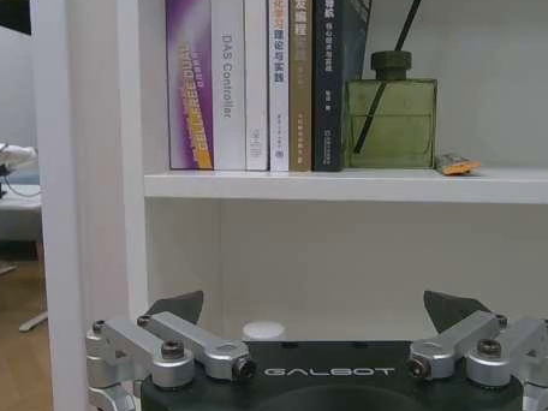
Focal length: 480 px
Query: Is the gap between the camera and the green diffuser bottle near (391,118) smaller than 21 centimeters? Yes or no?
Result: No
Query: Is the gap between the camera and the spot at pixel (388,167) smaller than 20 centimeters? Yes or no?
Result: No
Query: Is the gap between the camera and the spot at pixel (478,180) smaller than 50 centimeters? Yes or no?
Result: Yes
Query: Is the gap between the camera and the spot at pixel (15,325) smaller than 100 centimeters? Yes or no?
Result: No
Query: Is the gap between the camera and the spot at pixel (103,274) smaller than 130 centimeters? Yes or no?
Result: Yes
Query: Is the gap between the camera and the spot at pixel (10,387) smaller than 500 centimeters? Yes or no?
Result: Yes
